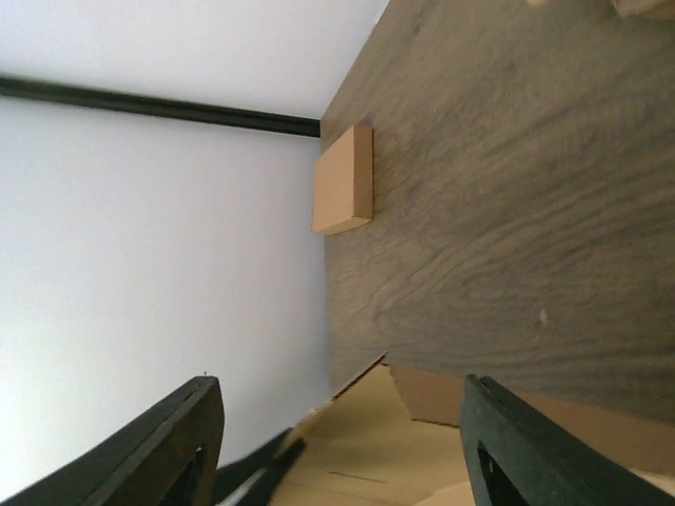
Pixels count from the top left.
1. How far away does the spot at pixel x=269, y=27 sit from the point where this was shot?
Approximately 63.9 centimeters
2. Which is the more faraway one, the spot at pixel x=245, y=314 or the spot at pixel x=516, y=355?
The spot at pixel x=245, y=314
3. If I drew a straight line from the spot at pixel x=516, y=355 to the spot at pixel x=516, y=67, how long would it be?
Approximately 23.0 centimeters
